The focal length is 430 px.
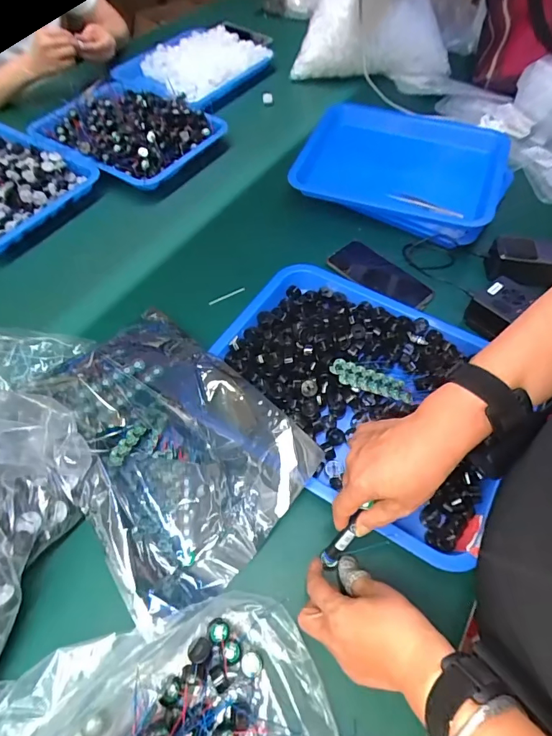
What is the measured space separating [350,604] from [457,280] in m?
0.52

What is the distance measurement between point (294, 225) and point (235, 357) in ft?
1.14

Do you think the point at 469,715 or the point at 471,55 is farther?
the point at 471,55

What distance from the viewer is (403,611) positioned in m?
0.35

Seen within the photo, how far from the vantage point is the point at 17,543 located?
0.39 meters

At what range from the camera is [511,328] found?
14.28 inches

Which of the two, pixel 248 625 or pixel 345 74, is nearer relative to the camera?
pixel 248 625

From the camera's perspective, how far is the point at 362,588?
1.280 feet

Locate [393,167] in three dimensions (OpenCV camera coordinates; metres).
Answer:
(0.200, -0.340, 0.731)

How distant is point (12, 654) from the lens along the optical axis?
40.3 cm

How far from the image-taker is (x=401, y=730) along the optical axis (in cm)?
36.7

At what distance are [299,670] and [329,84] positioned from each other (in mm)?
1040

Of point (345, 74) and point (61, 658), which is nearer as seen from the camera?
point (61, 658)

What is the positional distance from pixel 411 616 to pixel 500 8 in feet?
4.08

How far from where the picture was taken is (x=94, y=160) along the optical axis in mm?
749

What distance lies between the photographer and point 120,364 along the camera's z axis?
52.1 cm

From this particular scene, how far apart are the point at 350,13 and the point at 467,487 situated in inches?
35.24

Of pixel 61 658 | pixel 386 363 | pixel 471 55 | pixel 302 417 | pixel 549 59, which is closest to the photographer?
pixel 61 658

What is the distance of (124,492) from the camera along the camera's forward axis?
482 millimetres

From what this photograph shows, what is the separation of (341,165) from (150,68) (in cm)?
50.2

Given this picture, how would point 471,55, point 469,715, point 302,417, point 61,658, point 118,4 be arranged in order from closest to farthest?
point 469,715, point 61,658, point 302,417, point 118,4, point 471,55

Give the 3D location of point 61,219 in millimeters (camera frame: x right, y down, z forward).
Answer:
(-348, -241, 698)

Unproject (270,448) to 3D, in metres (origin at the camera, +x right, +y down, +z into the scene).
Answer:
(-0.006, 0.086, 0.458)
